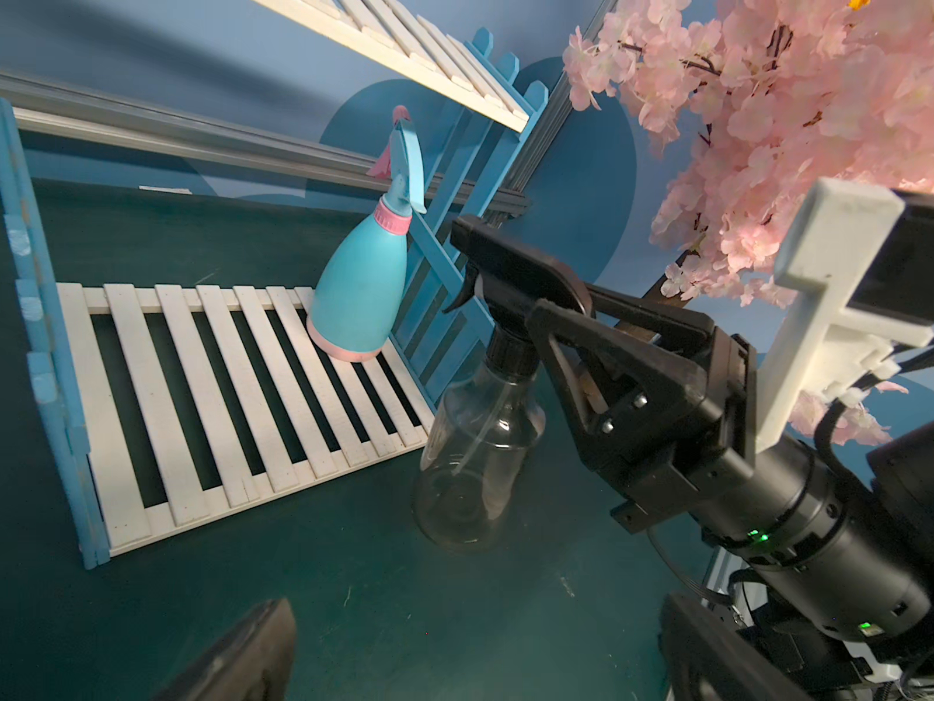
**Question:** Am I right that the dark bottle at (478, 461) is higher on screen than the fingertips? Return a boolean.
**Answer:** True.

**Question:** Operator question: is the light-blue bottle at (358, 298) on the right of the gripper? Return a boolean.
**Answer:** false

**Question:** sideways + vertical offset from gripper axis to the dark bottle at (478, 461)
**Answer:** Right 0.001m / down 0.072m.

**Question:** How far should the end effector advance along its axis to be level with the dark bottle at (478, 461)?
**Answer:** Approx. 0.141m.

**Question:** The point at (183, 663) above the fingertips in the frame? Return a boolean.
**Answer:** False.

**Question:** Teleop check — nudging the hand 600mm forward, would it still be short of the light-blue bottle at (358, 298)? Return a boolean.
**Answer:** false

